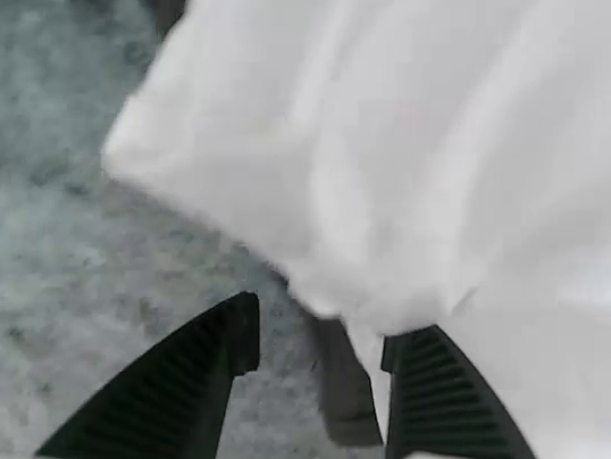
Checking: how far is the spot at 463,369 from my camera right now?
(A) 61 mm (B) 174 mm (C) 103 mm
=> (C) 103 mm
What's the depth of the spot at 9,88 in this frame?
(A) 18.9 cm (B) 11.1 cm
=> (B) 11.1 cm
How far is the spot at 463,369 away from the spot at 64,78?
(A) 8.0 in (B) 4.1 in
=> (B) 4.1 in
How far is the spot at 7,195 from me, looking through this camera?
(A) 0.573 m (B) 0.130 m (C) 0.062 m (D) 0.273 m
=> (B) 0.130 m
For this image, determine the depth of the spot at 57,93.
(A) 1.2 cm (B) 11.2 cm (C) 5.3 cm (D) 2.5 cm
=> (B) 11.2 cm
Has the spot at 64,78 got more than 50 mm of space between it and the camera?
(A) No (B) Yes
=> (B) Yes
